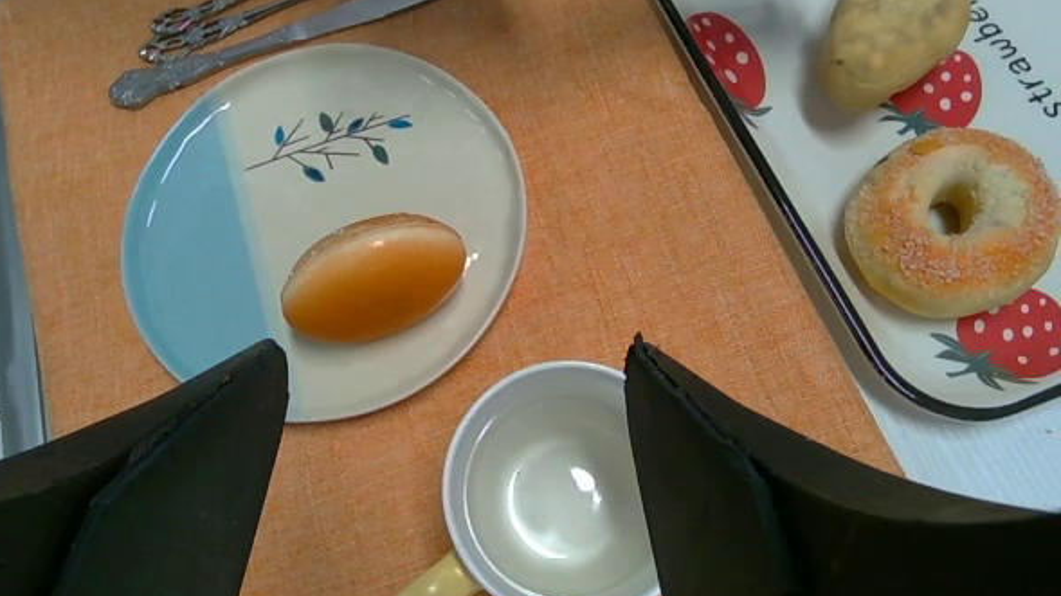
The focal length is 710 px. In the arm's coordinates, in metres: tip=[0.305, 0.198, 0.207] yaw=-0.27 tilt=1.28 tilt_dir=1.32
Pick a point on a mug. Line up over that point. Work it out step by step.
Mug: pixel (553, 497)
Going straight down, the gripper lands at: (479, 433)
Error right in the picture ≈ 0.025 m
Error up in the picture ≈ -0.017 m
Picture right, in the arm's axes = (cos(yaw), sin(yaw)) = (cos(-0.27), sin(-0.27)) = (0.964, -0.267)
Picture up, in the arm's axes = (-sin(yaw), cos(yaw)) = (0.267, 0.964)
Move = error right × picture right + error up × picture up = 0.025 × (0.964, -0.267) + (-0.017) × (0.267, 0.964) = (0.020, -0.023) m
New position = tip + move = (0.305, 0.198) + (0.020, -0.023) = (0.325, 0.175) m
Distance to move = √(0.020² + (-0.023)²) = 0.030 m
Lined up already (within 0.02 m)? 0.030 ≥ 0.02, so no
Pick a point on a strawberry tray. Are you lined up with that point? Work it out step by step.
Strawberry tray: pixel (806, 135)
Going straight down, the gripper lands at: (479, 433)
Error right in the picture ≈ 0.165 m
Error up in the picture ≈ 0.171 m
Picture right, in the arm's axes = (cos(yaw), sin(yaw)) = (cos(-0.27), sin(-0.27)) = (0.964, -0.267)
Picture up, in the arm's axes = (-sin(yaw), cos(yaw)) = (0.267, 0.964)
Move = error right × picture right + error up × picture up = 0.165 × (0.964, -0.267) + 0.171 × (0.267, 0.964) = (0.205, 0.121) m
New position = tip + move = (0.305, 0.198) + (0.205, 0.121) = (0.510, 0.319) m
Distance to move = √(0.205² + 0.121²) = 0.238 m
Lined up (within 0.02 m)? 0.238 ≥ 0.02, so no
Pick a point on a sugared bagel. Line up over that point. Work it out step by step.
Sugared bagel: pixel (952, 220)
Going straight down, the gripper lands at: (479, 433)
Error right in the picture ≈ 0.223 m
Error up in the picture ≈ 0.116 m
Picture right, in the arm's axes = (cos(yaw), sin(yaw)) = (cos(-0.27), sin(-0.27)) = (0.964, -0.267)
Picture up, in the arm's axes = (-sin(yaw), cos(yaw)) = (0.267, 0.964)
Move = error right × picture right + error up × picture up = 0.223 × (0.964, -0.267) + 0.116 × (0.267, 0.964) = (0.246, 0.052) m
New position = tip + move = (0.305, 0.198) + (0.246, 0.052) = (0.551, 0.250) m
Distance to move = √(0.246² + 0.052²) = 0.251 m
Lined up already (within 0.02 m)? 0.251 ≥ 0.02, so no
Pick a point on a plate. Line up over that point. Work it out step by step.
Plate: pixel (204, 233)
Going straight down, the gripper lands at: (479, 433)
Error right in the picture ≈ -0.149 m
Error up in the picture ≈ 0.120 m
Picture right, in the arm's axes = (cos(yaw), sin(yaw)) = (cos(-0.27), sin(-0.27)) = (0.964, -0.267)
Picture up, in the arm's axes = (-sin(yaw), cos(yaw)) = (0.267, 0.964)
Move = error right × picture right + error up × picture up = -0.149 × (0.964, -0.267) + 0.120 × (0.267, 0.964) = (-0.112, 0.155) m
New position = tip + move = (0.305, 0.198) + (-0.112, 0.155) = (0.193, 0.353) m
Distance to move = √((-0.112)² + 0.155²) = 0.191 m
Lined up already (within 0.02 m)? 0.191 ≥ 0.02, so no
